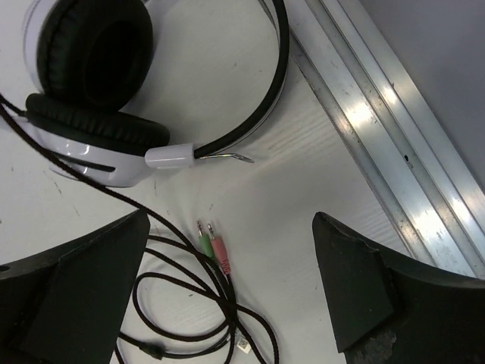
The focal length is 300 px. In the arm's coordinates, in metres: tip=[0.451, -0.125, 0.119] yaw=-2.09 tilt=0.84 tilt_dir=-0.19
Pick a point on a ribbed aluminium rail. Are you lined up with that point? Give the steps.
Ribbed aluminium rail: pixel (380, 130)
Where the gripper would land if lowered straight down: (277, 194)
Offset right in the picture ≈ 0.076 m
Offset up in the picture ≈ 0.051 m
Picture right, in the arm's axes = (cos(yaw), sin(yaw)) = (cos(-2.09), sin(-2.09)) = (-0.496, -0.868)
Picture up, in the arm's axes = (-sin(yaw), cos(yaw)) = (0.868, -0.496)
Move = offset right × picture right + offset up × picture up = 0.076 × (-0.496, -0.868) + 0.051 × (0.868, -0.496) = (0.007, -0.091) m
Goal = tip + move = (0.451, -0.125) + (0.007, -0.091) = (0.458, -0.216) m
Distance to move = √(0.007² + (-0.091)²) = 0.091 m
Lined up (within 0.02 m)? 0.091 ≥ 0.02, so no
